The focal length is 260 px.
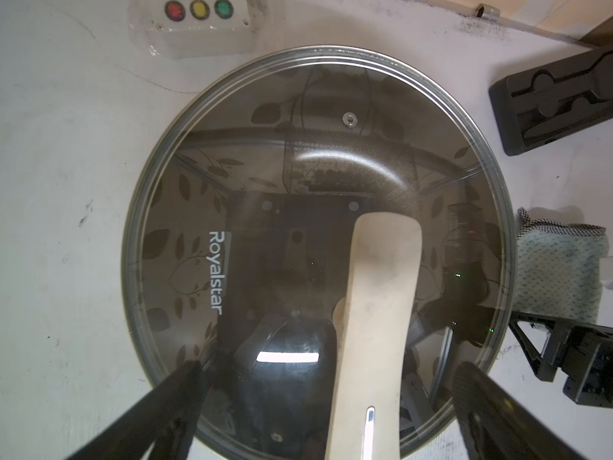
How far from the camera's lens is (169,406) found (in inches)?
3.12

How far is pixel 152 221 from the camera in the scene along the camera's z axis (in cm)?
18.1

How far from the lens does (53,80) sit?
0.846 ft

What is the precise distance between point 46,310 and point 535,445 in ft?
1.172

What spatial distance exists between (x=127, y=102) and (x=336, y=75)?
20.8 centimetres

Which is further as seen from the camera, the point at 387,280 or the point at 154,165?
the point at 154,165

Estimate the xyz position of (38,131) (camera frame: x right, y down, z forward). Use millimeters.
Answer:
(-242, -84, 257)

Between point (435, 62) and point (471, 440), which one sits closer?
point (471, 440)

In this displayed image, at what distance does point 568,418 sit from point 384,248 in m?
0.459

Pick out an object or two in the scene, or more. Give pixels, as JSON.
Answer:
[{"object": "pot lid", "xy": [281, 178]}]

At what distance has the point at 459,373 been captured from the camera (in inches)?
3.53

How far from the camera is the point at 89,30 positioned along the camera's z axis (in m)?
0.261

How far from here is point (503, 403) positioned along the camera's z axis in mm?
69

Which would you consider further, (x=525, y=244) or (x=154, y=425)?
(x=525, y=244)

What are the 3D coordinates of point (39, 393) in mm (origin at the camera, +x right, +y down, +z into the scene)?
(-244, 141, 260)

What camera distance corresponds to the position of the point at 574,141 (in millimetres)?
329

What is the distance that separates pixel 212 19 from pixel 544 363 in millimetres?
473

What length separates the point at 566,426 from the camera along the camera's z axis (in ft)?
1.093
